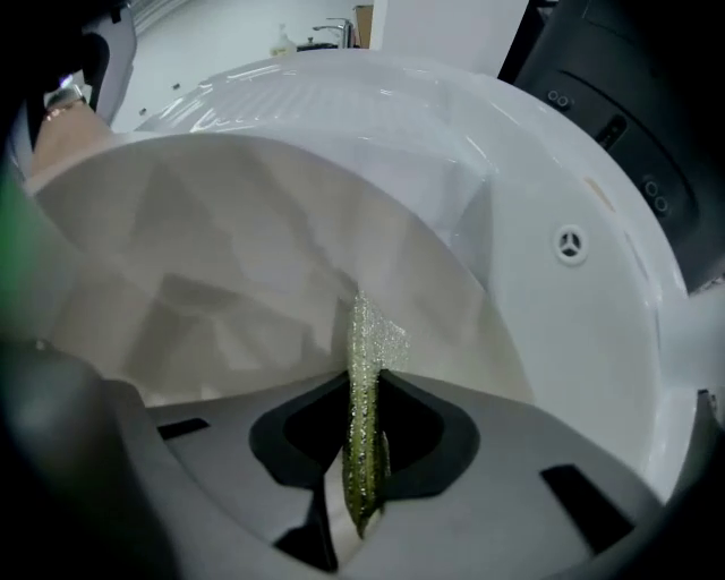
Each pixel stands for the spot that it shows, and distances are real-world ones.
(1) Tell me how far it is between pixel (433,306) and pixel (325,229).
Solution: around 118 millimeters
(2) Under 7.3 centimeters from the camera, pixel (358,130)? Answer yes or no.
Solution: no
